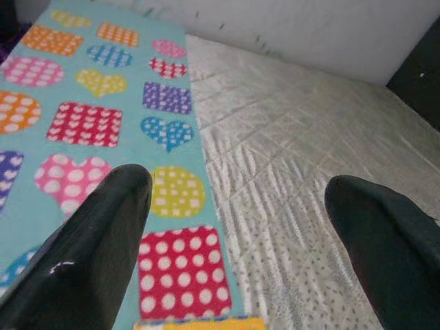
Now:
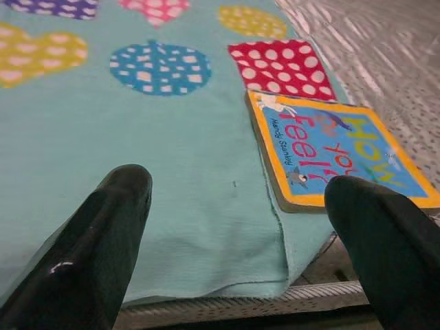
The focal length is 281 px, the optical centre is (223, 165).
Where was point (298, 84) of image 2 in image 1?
[196, 289]
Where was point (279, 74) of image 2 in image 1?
[180, 276]
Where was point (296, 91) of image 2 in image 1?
[192, 301]
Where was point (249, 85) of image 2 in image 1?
[143, 302]
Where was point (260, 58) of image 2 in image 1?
[167, 252]
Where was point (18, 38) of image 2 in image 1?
out of view
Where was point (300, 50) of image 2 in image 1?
[207, 240]
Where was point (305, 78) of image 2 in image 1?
[206, 277]
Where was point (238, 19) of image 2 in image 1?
[158, 189]
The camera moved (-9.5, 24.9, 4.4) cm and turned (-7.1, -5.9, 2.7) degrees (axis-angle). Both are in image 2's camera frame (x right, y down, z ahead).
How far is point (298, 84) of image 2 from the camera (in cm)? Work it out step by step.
In image 1: (196, 289)
Lens distortion: small
Without the rotation = (196, 289) rotated by (7.1, 5.9, -2.7) degrees = (230, 249)
Shift in y = 249 - 84 = 165 px
Pixels from centre = 249 - 165 = 84 px
Depth = (focal length * move down - pixels from centre * move ahead) / shift = (281 * 24.9 - 84 * 4.4) / 165 = (6996.9 - 369.6) / 165 = 6627.3 / 165 = 40.2 cm
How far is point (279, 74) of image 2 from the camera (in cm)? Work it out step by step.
In image 1: (180, 276)
Lens distortion: small
Without the rotation = (180, 276) rotated by (7.1, 5.9, -2.7) degrees = (215, 238)
Shift in y = 238 - 74 = 164 px
Pixels from centre = 238 - 165 = 73 px
Depth = (focal length * move down - pixels from centre * move ahead) / shift = (281 * 24.9 - 73 * 4.4) / 164 = (6996.9 - 321.2) / 164 = 6675.7 / 164 = 40.7 cm
